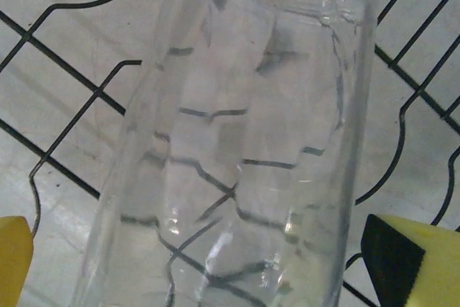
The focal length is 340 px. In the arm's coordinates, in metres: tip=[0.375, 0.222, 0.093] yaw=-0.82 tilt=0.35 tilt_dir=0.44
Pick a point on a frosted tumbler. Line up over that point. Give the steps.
Frosted tumbler: pixel (224, 215)
Going straight down, the gripper lands at: (181, 162)
Gap right in the picture: about 0.020 m
Gap up in the picture: about -0.027 m
Picture right, in the arm's axes = (cos(yaw), sin(yaw)) = (cos(-0.82), sin(-0.82)) = (0.682, -0.731)
Picture up, in the arm's axes = (-sin(yaw), cos(yaw)) = (0.731, 0.682)
Move = gap right * picture right + gap up * picture up = 0.020 * (0.682, -0.731) + (-0.027) * (0.731, 0.682) = (-0.006, -0.033) m
Target = tip + move = (0.375, 0.222) + (-0.006, -0.033) = (0.369, 0.189) m
Distance to move = sqrt((-0.006)^2 + (-0.033)^2) = 0.034 m
Lined up to begin with (within 0.02 m)? 0.034 >= 0.02, so no
